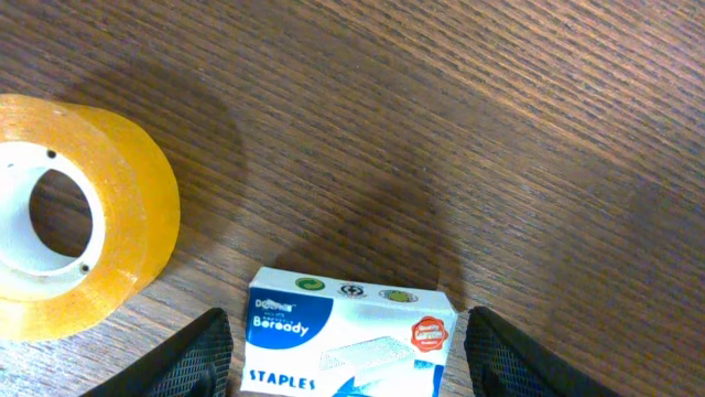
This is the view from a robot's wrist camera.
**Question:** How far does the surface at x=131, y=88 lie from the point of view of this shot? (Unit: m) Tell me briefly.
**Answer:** 0.095 metres, roughly.

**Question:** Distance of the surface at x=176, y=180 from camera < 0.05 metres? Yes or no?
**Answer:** No

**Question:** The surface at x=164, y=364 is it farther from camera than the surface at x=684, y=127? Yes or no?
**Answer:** No

